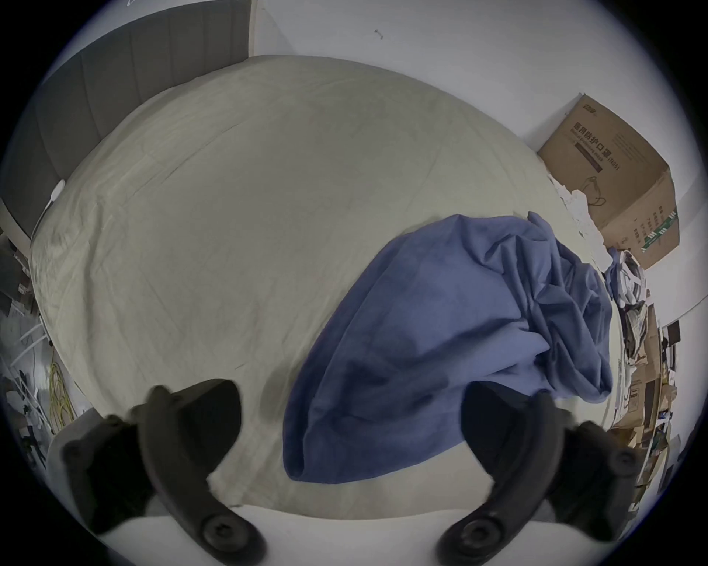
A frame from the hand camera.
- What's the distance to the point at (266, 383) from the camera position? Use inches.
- About 4.3 inches from the camera.
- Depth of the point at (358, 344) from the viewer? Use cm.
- About 12.5 centimetres.
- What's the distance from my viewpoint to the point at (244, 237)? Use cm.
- 14.0 centimetres or so.
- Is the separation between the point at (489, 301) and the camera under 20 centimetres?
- yes
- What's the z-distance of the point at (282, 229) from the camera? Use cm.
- Somewhere near 14.9 centimetres.
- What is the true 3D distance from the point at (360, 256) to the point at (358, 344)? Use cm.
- I'd say 6.4 centimetres.
